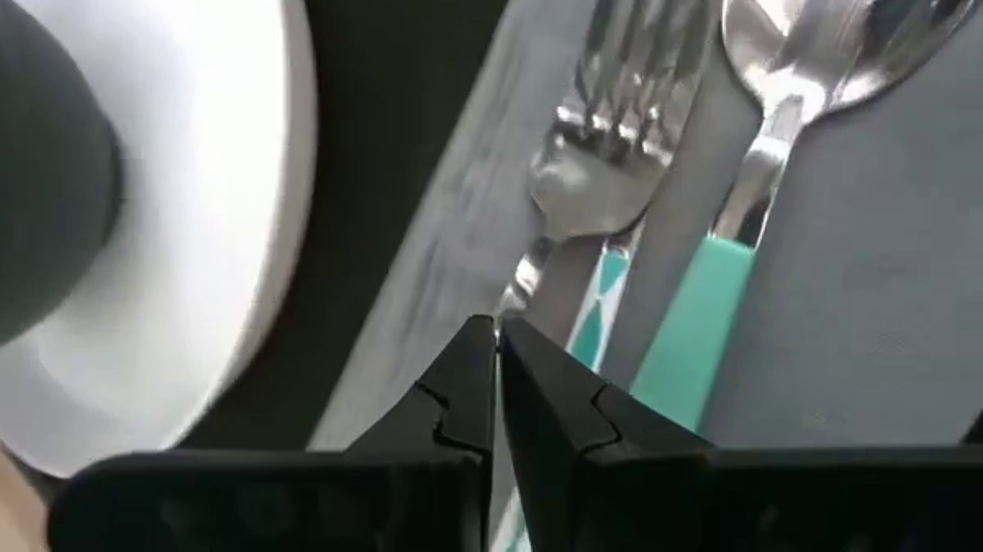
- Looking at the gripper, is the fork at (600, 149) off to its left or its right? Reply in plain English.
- Easy: right.
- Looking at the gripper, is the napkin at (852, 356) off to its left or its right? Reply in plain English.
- Easy: right.
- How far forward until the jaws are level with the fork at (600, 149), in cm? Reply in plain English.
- Approximately 2.8cm.
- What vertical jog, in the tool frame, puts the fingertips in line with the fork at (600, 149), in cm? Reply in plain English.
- Approximately 3.5cm up.
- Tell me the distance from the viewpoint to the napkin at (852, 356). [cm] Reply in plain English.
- Around 9.9cm.
